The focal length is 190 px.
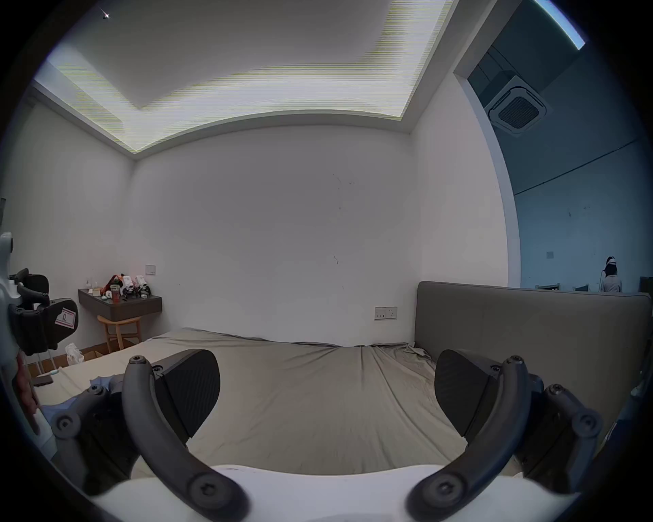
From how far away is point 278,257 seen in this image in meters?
1.429

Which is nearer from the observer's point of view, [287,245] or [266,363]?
[266,363]

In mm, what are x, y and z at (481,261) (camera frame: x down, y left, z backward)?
(1, -783, -772)

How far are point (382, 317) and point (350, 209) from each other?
85.8 cm

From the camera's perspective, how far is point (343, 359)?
1.134 m

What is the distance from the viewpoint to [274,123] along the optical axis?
4.775 feet

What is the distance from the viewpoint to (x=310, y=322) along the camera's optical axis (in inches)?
55.21

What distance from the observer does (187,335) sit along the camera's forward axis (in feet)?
4.062

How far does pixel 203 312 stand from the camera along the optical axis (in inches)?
55.90

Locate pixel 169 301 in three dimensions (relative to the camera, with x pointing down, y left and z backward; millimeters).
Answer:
(379, 1506, -1427)

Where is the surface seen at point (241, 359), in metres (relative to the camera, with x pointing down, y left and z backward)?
(0.611, 0.532, -1.041)

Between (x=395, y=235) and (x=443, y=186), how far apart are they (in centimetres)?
52.2

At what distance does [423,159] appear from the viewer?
1351mm

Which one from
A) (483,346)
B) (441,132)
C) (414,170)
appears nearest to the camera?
(483,346)

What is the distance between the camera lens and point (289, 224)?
4.724 ft

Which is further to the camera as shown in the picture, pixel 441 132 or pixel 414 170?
pixel 414 170

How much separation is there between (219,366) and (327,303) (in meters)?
0.856

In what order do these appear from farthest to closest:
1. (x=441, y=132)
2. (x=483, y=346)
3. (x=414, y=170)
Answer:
1. (x=414, y=170)
2. (x=441, y=132)
3. (x=483, y=346)

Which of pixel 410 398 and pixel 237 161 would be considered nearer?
pixel 410 398

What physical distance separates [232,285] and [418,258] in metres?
1.496

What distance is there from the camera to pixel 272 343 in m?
1.346

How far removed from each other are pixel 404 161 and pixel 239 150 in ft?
4.909

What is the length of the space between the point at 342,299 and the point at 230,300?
2.929 ft
